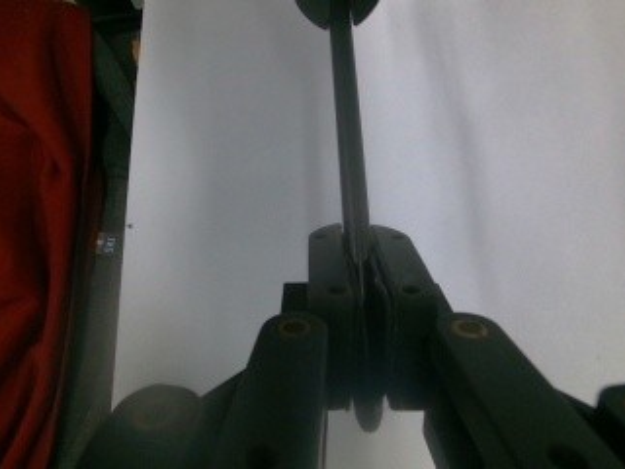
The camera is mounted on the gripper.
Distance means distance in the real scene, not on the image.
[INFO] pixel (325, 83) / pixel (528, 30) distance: 8 centimetres
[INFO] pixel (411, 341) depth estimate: 8 centimetres
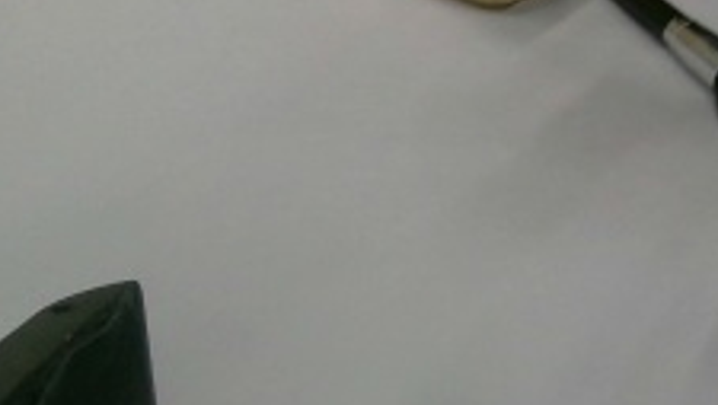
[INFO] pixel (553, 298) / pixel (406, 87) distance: 14 centimetres
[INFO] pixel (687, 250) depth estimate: 25 centimetres
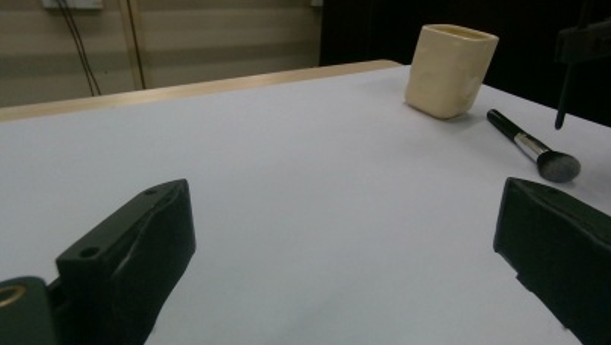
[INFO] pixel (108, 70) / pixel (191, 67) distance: 34 centimetres
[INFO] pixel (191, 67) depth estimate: 151 centimetres
